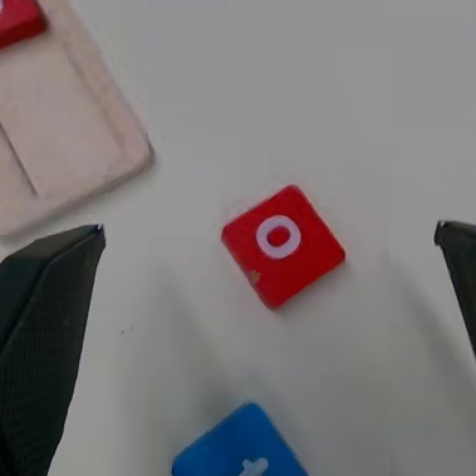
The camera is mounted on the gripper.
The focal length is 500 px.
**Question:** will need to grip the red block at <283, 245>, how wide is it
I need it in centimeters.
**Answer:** 3.2 centimeters

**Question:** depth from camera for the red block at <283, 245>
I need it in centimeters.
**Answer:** 17.0 centimeters

